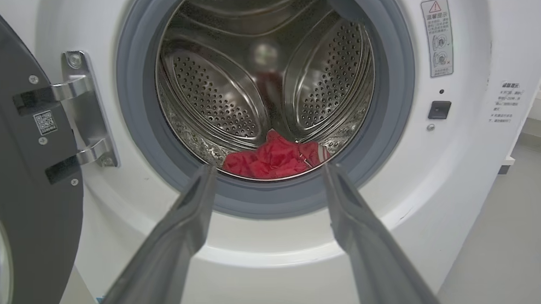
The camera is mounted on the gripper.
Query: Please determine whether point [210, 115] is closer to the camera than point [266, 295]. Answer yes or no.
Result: no
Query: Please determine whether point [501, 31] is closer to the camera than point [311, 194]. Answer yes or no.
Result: yes
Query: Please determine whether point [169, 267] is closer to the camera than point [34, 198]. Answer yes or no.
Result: yes
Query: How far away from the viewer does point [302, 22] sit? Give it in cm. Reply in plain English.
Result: Point [302, 22] appears at a camera distance of 62.3 centimetres.
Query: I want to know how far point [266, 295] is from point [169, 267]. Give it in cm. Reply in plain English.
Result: The vector from point [266, 295] to point [169, 267] has a length of 44.9 centimetres.
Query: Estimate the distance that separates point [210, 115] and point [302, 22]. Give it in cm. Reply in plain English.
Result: As the crow flies, point [210, 115] to point [302, 22] is 33.2 centimetres.
